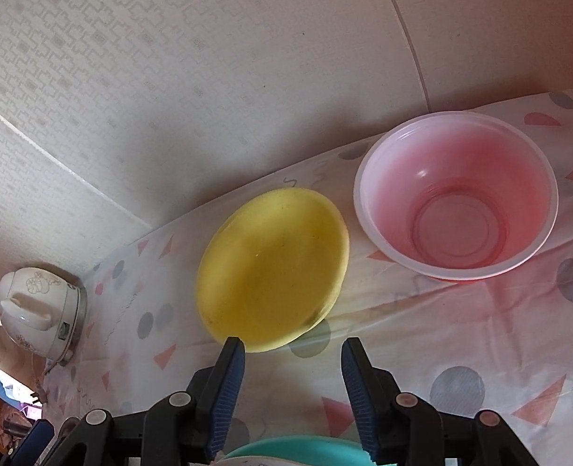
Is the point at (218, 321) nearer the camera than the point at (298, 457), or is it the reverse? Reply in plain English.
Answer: The point at (298, 457) is nearer the lens.
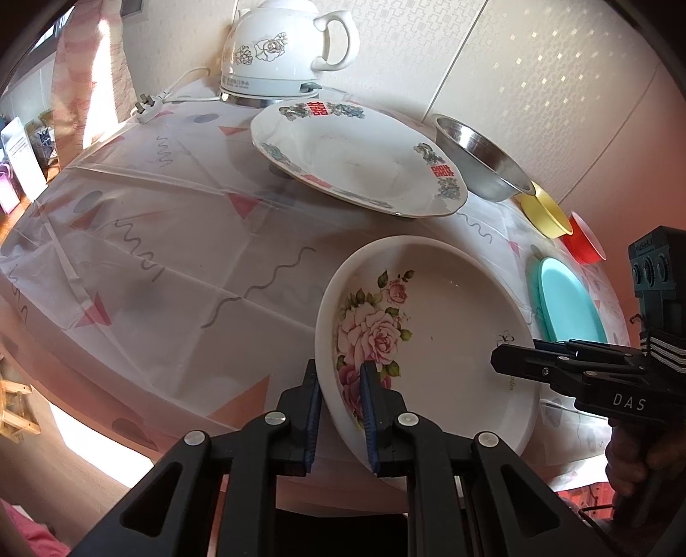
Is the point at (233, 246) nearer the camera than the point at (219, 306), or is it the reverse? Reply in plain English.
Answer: The point at (219, 306) is nearer the lens.
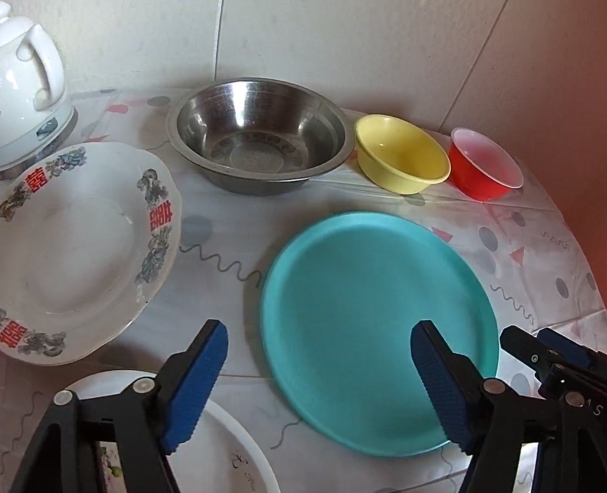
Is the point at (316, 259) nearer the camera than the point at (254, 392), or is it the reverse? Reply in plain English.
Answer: The point at (254, 392) is nearer the lens.
